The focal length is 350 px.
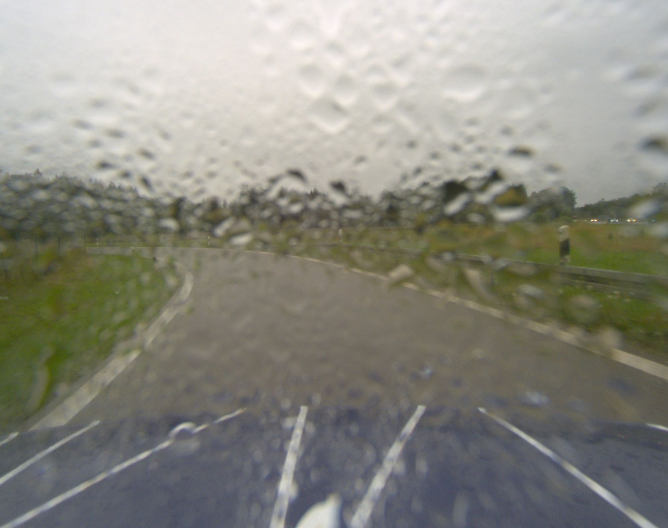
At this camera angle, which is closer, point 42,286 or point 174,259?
point 42,286

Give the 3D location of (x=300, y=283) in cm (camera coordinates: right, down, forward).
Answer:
(-104, 55, 1012)

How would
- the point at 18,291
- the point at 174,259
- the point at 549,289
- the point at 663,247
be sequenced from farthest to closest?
the point at 174,259
the point at 663,247
the point at 18,291
the point at 549,289

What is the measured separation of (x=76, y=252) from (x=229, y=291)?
10.3m

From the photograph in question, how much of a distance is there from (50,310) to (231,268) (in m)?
7.73

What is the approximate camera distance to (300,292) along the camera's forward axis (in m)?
8.79

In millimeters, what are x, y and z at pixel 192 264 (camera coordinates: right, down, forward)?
(-7540, 3, 17740)

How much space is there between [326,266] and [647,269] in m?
8.88

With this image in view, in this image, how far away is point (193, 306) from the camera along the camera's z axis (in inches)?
311

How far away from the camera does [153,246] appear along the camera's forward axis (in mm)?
35392

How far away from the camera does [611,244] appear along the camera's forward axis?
14847 mm

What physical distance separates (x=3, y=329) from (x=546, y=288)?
30.4ft

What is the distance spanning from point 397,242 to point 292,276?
1306 cm

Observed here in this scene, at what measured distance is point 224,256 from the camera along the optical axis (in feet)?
68.2

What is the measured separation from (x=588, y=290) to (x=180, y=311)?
24.1ft

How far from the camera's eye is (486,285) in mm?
7827

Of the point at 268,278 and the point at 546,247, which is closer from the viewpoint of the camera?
the point at 268,278

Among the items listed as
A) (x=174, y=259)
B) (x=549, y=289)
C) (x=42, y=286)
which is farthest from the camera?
(x=174, y=259)

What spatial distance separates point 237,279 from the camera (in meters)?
11.8

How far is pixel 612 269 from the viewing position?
991 centimetres

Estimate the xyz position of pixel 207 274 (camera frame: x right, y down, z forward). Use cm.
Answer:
(-505, 39, 1336)

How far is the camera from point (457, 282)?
8.84 m

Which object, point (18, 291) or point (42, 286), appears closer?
point (18, 291)
